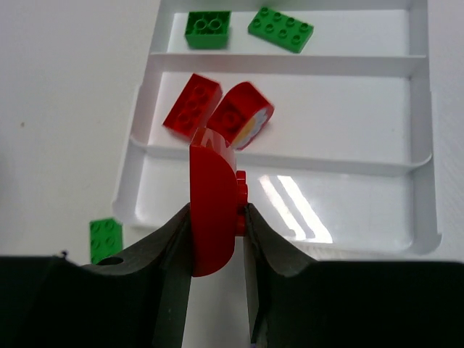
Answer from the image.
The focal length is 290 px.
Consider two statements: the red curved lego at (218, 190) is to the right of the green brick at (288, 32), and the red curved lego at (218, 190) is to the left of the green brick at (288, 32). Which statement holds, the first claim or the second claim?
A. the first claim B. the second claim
B
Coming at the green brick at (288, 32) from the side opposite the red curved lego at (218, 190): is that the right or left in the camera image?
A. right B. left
A
